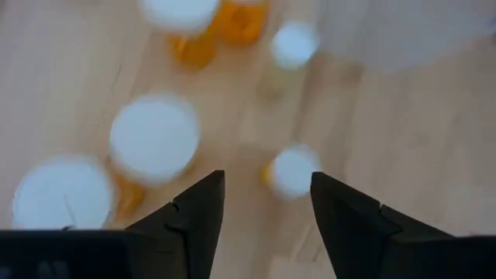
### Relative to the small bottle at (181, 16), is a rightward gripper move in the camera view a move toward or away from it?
Away from

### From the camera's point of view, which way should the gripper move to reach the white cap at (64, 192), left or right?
Left

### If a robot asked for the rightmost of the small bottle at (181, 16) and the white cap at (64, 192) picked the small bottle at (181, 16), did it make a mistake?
No

